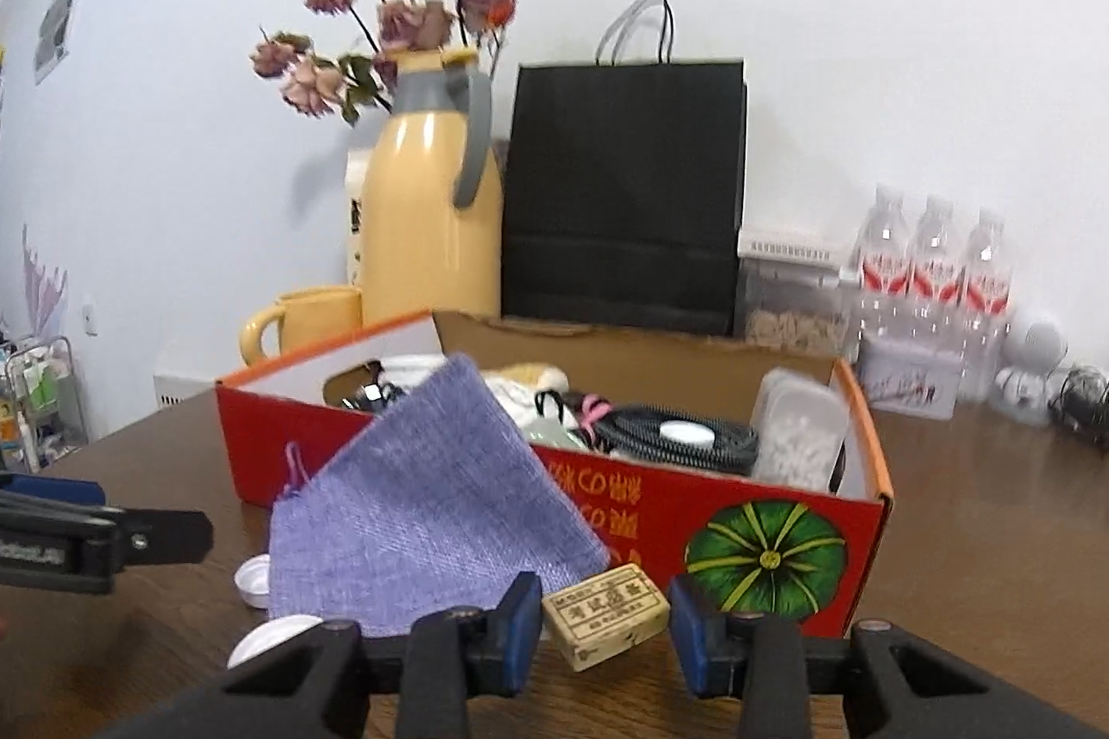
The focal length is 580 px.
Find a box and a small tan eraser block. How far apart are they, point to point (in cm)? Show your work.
Box: pixel (672, 521), depth ≈ 20.7 cm
Small tan eraser block: pixel (615, 610), depth ≈ 14.3 cm
Gap in the image plane ≈ 2.6 cm
Depth gap = 20.7 - 14.3 = 6.4 cm
Straight-line distance = sqrt(gap in the image plane^2 + depth gap^2) = sqrt(2.6^2 + 6.4^2) = 6.9 cm
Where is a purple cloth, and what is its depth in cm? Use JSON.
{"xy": [424, 518], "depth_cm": 23.5}
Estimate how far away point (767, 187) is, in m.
0.604
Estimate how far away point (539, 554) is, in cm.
22.4
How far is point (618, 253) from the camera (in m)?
0.574
